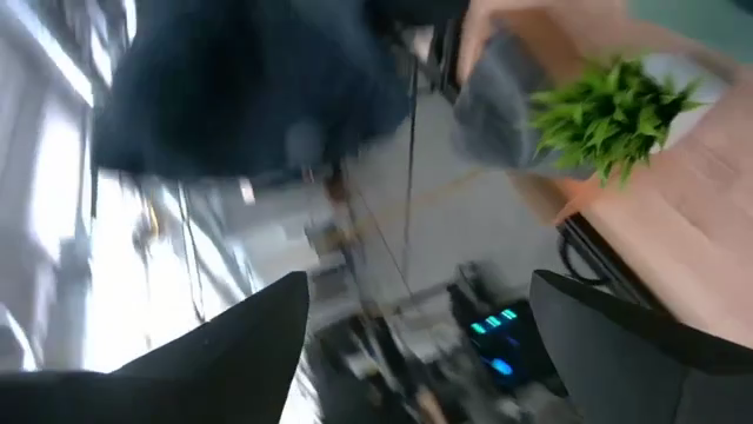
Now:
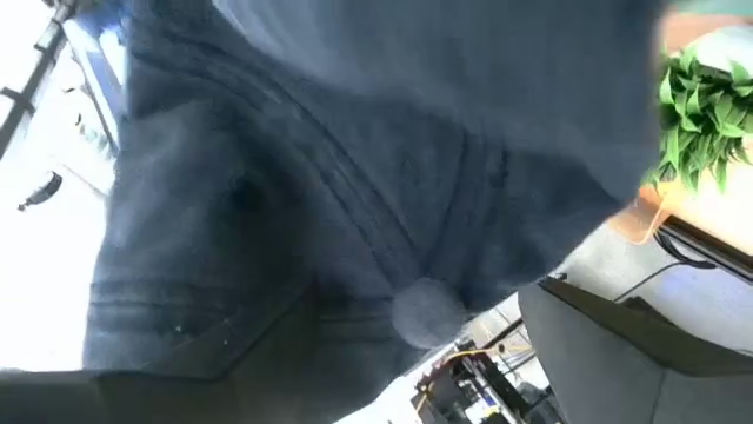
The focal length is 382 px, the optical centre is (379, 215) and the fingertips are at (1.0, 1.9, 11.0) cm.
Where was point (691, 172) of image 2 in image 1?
[607, 162]
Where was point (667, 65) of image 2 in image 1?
[618, 63]
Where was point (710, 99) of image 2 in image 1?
[640, 100]
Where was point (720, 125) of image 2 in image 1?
[640, 123]
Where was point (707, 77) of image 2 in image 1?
[644, 82]
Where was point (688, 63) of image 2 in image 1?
[635, 66]
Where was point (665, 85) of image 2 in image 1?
[610, 78]
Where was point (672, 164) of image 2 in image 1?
[596, 148]
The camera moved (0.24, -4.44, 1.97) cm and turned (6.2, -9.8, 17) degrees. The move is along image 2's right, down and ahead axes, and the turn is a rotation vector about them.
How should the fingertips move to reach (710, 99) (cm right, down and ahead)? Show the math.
Match in image 1: (640, 100)
Lens distortion: small
With the camera's turn undone = (640, 100) rotated by (-6.2, 9.8, -17) degrees = (689, 44)
Disparity in y = 44 - 99 = -55 px
Pixels from centre = 44 - 215 = -171 px
Depth = (focal length × move down - pixels from centre × move ahead) / disparity = (382 × (-4.44) - (-171) × 1.97) / (-55) = (-1696.08 - (-336.87)) / (-55) = -1359.21 / (-55) = 24.7 cm
Right of the camera ≈ 21.7 cm
Down from the camera ≈ -7.6 cm
Offset = (right, down, depth) - fingertips = (21.7, -7.6, 24.7) - (1.0, 1.9, 11.0) = (20.7, -9.5, 13.7) cm
Between the fingers? no
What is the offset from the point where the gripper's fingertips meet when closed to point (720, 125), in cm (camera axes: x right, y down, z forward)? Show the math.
Match in image 1: (640, 123)
Lens distortion: small
With the camera's turn undone = (640, 123) rotated by (-6.2, 9.8, -17) degrees = (698, 67)
Disparity in y = 67 - 125 = -58 px
Pixels from centre = 67 - 215 = -148 px
Depth = (focal length × move down - pixels from centre × move ahead) / disparity = (382 × (-4.44) - (-148) × 1.97) / (-58) = (-1696.08 - (-291.56)) / (-58) = -1404.52 / (-58) = 24.2 cm
Right of the camera ≈ 21.9 cm
Down from the camera ≈ -5.8 cm
Offset = (right, down, depth) - fingertips = (21.9, -5.8, 24.2) - (1.0, 1.9, 11.0) = (20.9, -7.7, 13.2) cm
Between the fingers? no
